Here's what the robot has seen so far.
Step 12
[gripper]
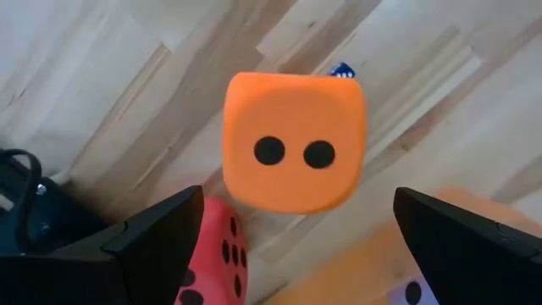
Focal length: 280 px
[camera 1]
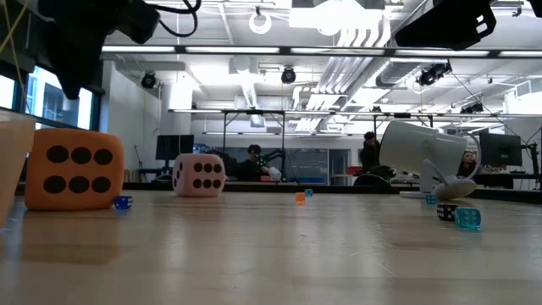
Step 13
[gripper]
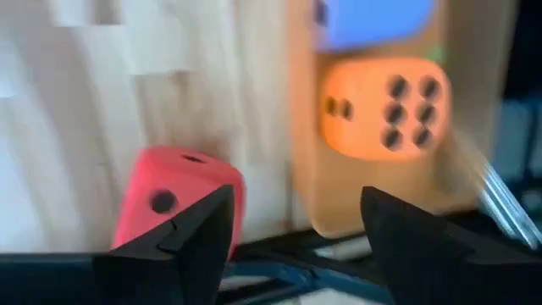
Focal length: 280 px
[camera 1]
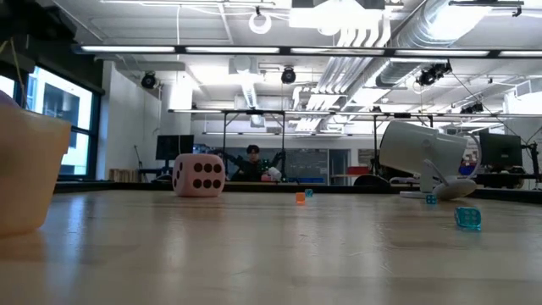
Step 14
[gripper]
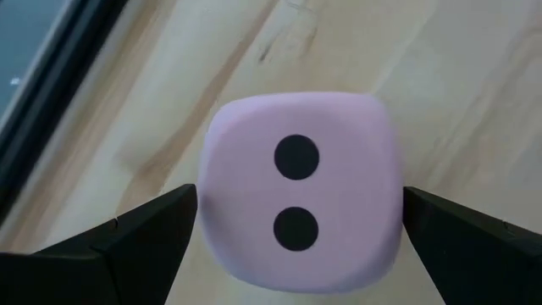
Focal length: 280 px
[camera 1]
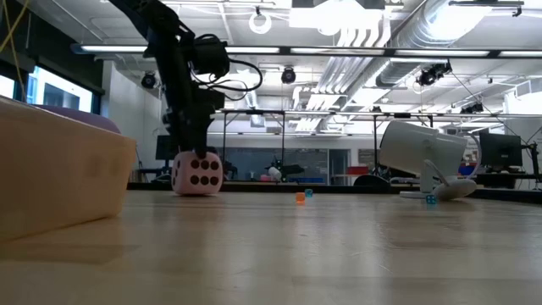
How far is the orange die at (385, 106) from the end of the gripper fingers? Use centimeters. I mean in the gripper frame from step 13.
13.0
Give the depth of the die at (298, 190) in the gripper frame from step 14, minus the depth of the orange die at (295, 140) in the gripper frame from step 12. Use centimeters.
-5.3
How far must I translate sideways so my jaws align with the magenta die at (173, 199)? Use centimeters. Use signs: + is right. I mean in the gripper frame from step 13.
-7.6
